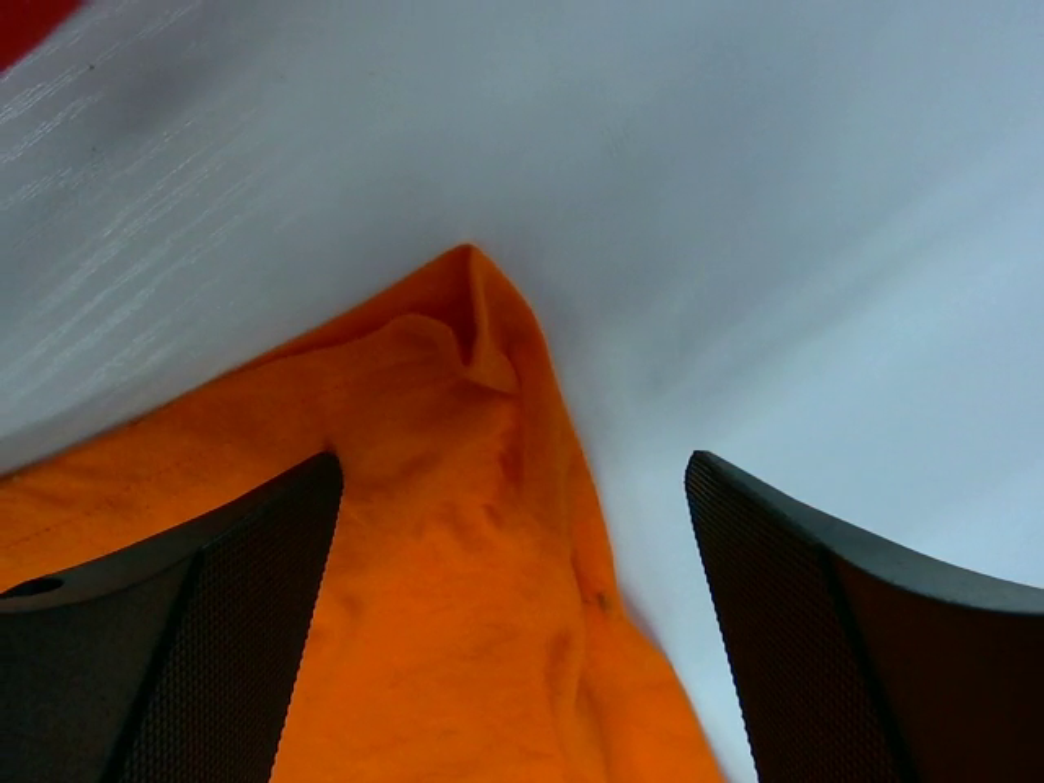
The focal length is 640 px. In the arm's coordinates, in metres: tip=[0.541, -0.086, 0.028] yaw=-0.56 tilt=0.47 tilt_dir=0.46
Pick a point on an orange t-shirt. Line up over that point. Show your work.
Orange t-shirt: pixel (477, 651)
Going straight down, the gripper lands at: (498, 450)
Gap right in the picture ≈ -0.007 m
Gap up in the picture ≈ -0.072 m
Picture right, in the arm's axes = (cos(yaw), sin(yaw)) = (cos(-0.56), sin(-0.56)) = (0.847, -0.531)
Picture up, in the arm's axes = (-sin(yaw), cos(yaw)) = (0.531, 0.847)
Move = gap right × picture right + gap up × picture up = -0.007 × (0.847, -0.531) + (-0.072) × (0.531, 0.847) = (-0.044, -0.057) m
Goal = tip + move = (0.541, -0.086) + (-0.044, -0.057) = (0.497, -0.143) m
Length of the move = √((-0.044)² + (-0.057)²) = 0.072 m
Lined up before the move (within 0.02 m)? 0.072 ≥ 0.02, so no
